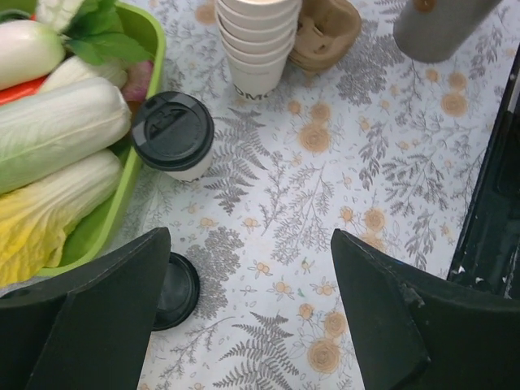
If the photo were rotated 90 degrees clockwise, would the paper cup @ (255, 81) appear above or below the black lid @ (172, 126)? Below.
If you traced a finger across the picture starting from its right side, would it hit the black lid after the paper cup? Yes.
